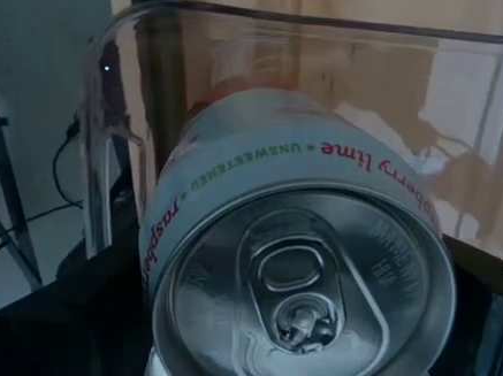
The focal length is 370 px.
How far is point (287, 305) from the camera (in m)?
0.076
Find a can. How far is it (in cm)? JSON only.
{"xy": [298, 274], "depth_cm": 7.5}
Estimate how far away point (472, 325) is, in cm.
6.7
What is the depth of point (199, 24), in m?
0.179
